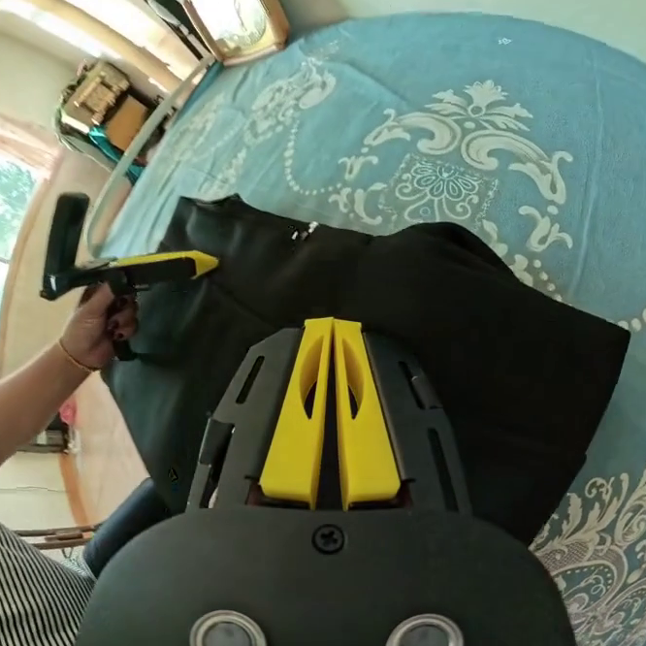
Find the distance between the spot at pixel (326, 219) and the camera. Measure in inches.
13.4 inches.
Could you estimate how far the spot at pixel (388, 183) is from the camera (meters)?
0.307 meters.
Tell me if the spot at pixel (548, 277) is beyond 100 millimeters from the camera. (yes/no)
Yes.
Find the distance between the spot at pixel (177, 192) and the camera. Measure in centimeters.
61.1 centimeters.
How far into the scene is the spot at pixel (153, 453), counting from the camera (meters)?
0.313 meters.
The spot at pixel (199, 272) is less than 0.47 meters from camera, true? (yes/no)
Yes.
